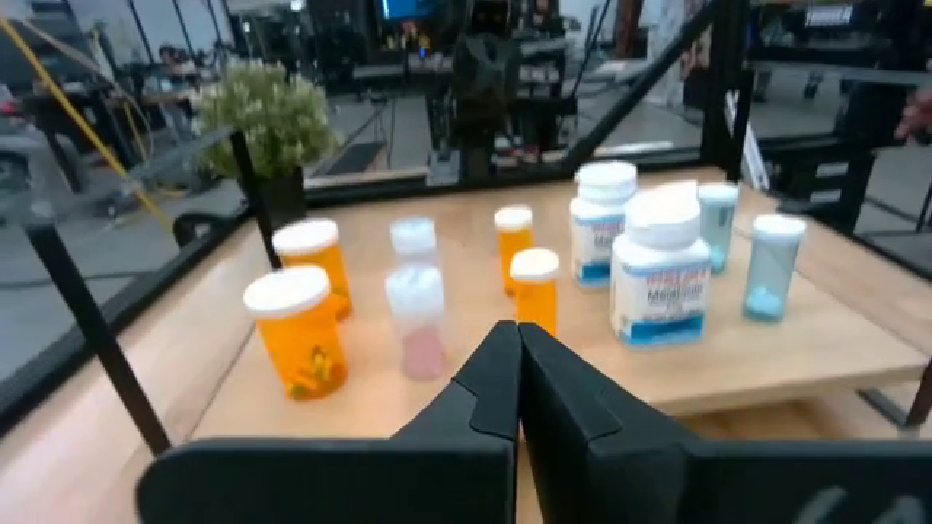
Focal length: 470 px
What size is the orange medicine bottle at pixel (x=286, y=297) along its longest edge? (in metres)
approximately 0.076 metres
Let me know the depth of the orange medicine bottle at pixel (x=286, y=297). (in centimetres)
approximately 24.9 centimetres
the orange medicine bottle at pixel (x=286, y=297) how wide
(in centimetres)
approximately 3.9 centimetres
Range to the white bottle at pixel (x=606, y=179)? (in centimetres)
approximately 31.6 centimetres
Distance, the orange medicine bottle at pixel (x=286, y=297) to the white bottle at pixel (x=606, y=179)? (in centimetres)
approximately 21.4 centimetres
